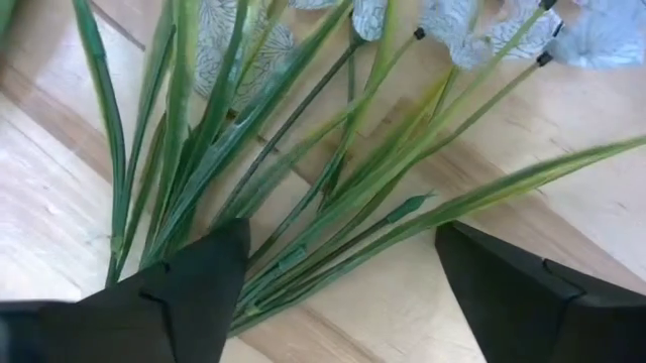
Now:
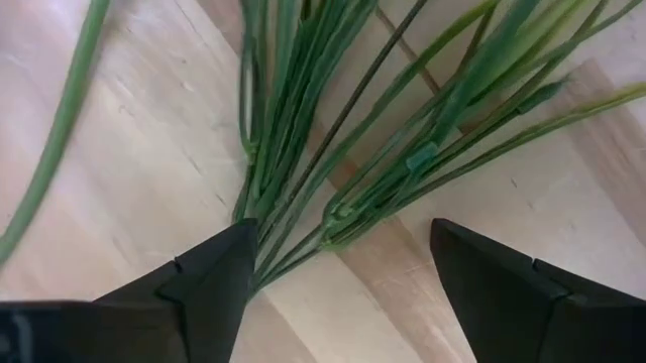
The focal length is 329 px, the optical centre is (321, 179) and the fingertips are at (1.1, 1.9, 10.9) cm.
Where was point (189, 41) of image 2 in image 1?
[46, 168]
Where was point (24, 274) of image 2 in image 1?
out of view
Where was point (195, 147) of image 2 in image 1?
[70, 265]
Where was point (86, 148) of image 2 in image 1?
out of view
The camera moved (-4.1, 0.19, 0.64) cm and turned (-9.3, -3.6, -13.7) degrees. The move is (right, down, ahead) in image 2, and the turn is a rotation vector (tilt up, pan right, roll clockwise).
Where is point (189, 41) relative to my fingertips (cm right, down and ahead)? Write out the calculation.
In image 1: (46, 168)
Lens distortion: small
Without the rotation = (46, 168) rotated by (9.3, 3.6, 13.7) degrees = (87, 54)
Shift in x = 87 − 189 = -102 px
Pixels from centre = 87 − 321 = -234 px
Depth = (focal length × move right − pixels from centre × move ahead) ÷ shift = (329 × (-4.1) − (-234) × 0.64) ÷ (-102) = (-1348.9 − (-149.76)) ÷ (-102) = -1199.14 ÷ (-102) = 11.8 cm
Right of the camera = (x − centre x) × depth ÷ focal length = (189 − 321) × 11.8 ÷ 329 = -4.7 cm
Down from the camera = (y − centre y) × depth ÷ focal length = (41 − 179) × 11.8 ÷ 329 = -4.9 cm
Offset = (right, down, depth) − fingertips = (-4.7, -4.9, 11.8) − (1.1, 1.9, 10.9) = (-5.8, -6.8, 0.9) cm
Between the fingers? no
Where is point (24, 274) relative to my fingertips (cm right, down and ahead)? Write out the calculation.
In image 1: out of view, so can't triangulate
Depth by eye ≈ 13.9 cm
Right of the camera ≈ -12.7 cm
Down from the camera ≈ 4.1 cm
Offset = (right, down, depth) − fingertips = (-12.7, 4.1, 13.9) − (1.1, 1.9, 10.9) = (-13.8, 2.2, 3.0) cm
Between the fingers? no
